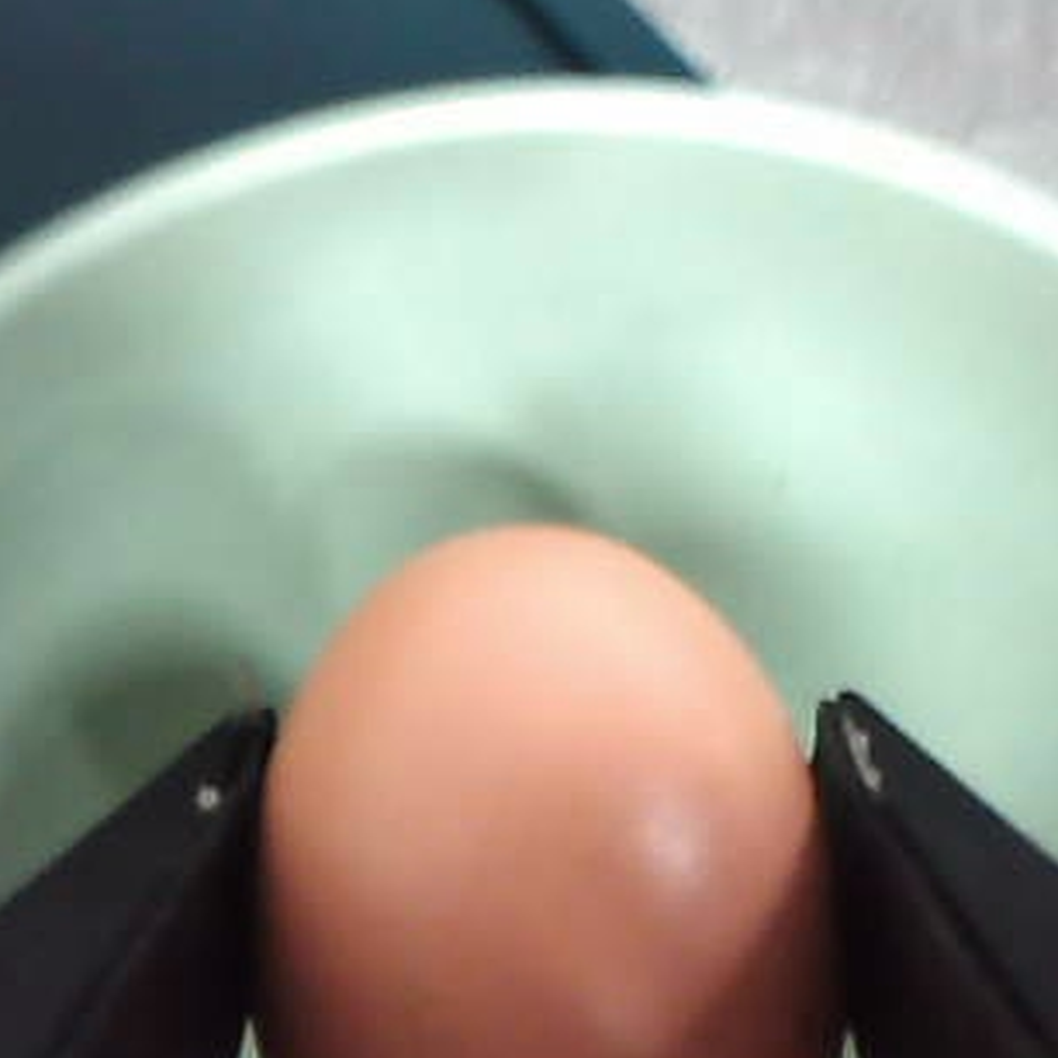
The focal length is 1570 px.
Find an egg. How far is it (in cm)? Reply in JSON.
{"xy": [551, 973], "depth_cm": 9.9}
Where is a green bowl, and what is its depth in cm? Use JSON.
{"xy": [980, 471], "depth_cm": 13.9}
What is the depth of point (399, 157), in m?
0.119
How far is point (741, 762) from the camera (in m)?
0.110
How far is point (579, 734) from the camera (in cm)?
10.5
